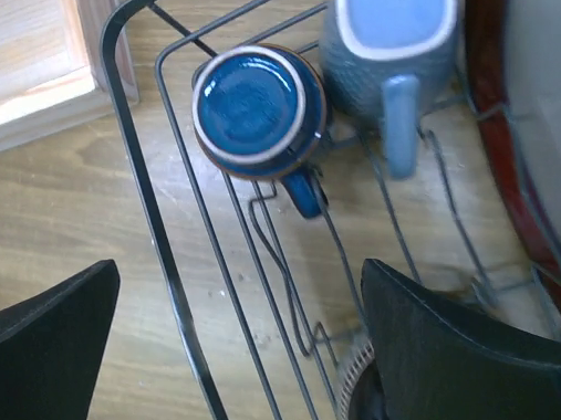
<question>Compared with the dark blue mug located at x=260, y=106, is the grey-blue mug located at x=388, y=37 further right or left in the photo? Answer in JSON.</question>
<answer>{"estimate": "right"}</answer>
<question>To place the grey-blue mug located at x=388, y=37 at the dark blue mug located at x=260, y=106, would a person move it down or up in the picture? Answer in JSON.</question>
<answer>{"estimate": "down"}</answer>
